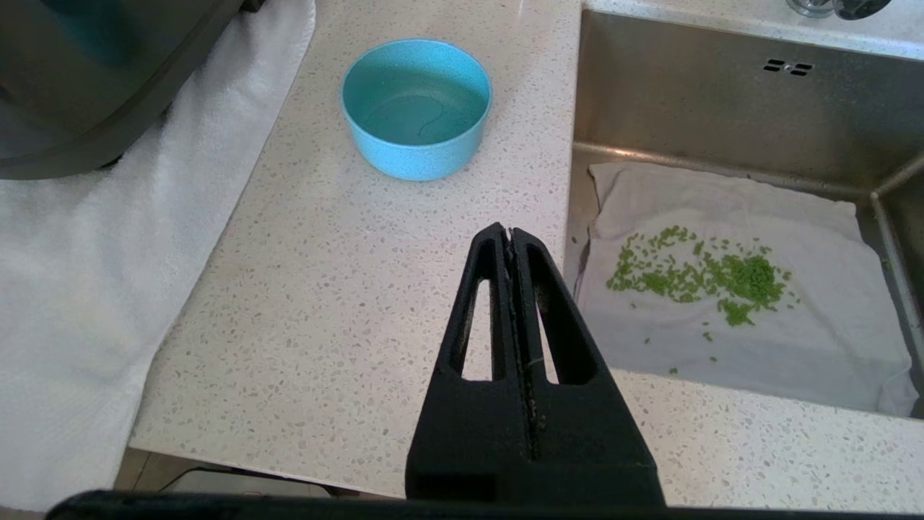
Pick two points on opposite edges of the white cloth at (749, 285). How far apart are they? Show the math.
Real size: about 39.8 cm
Endpoints: (588, 256), (895, 311)
Apparent size = sqrt((895 - 588)^2 + (311 - 256)^2) = 312 px
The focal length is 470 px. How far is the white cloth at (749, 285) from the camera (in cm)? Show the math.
Distance from the camera = focal length * real size / apparent size = 470 * 39.8 / 312 = 60.0 cm
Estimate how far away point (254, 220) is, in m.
0.343
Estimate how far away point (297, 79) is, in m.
0.412
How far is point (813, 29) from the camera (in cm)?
49.1
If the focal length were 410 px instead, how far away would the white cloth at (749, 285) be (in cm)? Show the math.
Distance from the camera = focal length * real size / apparent size = 410 * 39.8 / 312 = 52.3 cm
